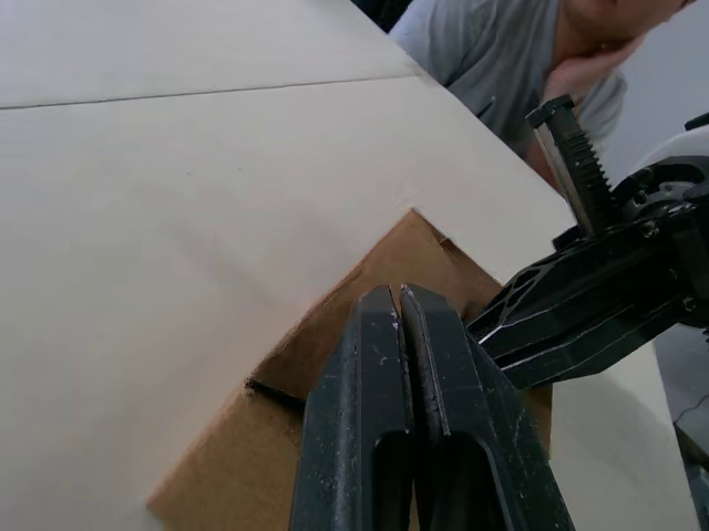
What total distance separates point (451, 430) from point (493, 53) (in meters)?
0.73

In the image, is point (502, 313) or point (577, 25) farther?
point (577, 25)

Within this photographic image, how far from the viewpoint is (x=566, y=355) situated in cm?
10.5

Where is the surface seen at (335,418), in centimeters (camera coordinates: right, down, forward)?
(-0.3, 2.2, 6.1)

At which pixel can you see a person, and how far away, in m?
[499,55], 0.665 m

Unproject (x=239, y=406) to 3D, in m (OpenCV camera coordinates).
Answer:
(-0.023, 0.028, 0.085)

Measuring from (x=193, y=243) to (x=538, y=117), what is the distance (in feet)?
0.43

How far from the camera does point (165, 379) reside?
12.4cm

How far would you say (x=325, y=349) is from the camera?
0.10 metres

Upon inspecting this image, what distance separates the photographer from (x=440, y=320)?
0.07 m

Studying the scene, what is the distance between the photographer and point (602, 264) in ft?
0.39

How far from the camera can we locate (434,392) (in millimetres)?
61

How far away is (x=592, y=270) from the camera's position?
4.58 inches

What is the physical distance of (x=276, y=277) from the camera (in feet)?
0.59

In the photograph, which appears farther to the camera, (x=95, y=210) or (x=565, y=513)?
(x=95, y=210)

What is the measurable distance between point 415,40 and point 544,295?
2.101 feet

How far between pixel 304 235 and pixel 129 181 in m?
0.08

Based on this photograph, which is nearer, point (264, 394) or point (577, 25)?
point (264, 394)
